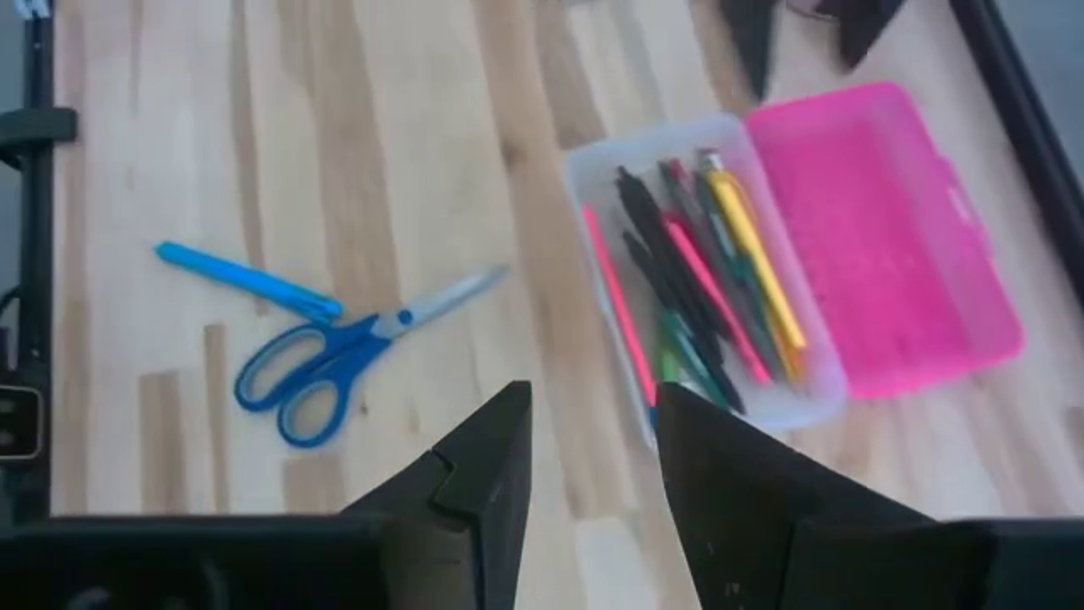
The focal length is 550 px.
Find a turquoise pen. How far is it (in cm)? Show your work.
Pixel: (314, 305)
Edge pixels: (160, 246), (339, 316)
Size in pixels = sqrt((339 - 160)^2 + (316 - 246)^2) = 192 px
Physical size: about 13.3 cm
Depth = focal length * physical size / size in pixels = 550 * 13.3 / 192 = 38.1 cm
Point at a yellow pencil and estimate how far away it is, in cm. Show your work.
Pixel: (720, 180)
Edge pixels: (709, 154), (800, 347)
Size in pixels = sqrt((800 - 709)^2 + (347 - 154)^2) = 213 px
Physical size: about 15.3 cm
Depth = focal length * physical size / size in pixels = 550 * 15.3 / 213 = 39.5 cm
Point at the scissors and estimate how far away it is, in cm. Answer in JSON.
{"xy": [356, 341], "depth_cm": 36.6}
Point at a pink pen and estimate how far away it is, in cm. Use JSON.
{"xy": [674, 229], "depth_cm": 38.8}
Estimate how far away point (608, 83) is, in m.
0.430
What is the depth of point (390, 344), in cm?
37.2
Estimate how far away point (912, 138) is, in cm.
40.6
